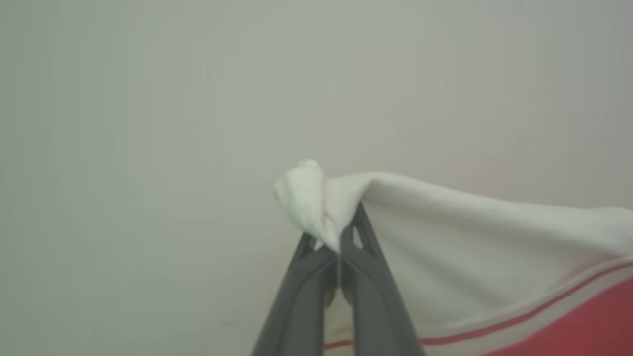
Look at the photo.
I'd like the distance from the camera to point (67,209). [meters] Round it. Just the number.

0.31

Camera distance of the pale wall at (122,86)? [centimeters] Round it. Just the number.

30

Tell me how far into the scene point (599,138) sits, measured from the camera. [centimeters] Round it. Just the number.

32

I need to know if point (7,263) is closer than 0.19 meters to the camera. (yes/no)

no

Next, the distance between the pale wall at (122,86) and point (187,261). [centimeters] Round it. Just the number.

17

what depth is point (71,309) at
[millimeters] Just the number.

338

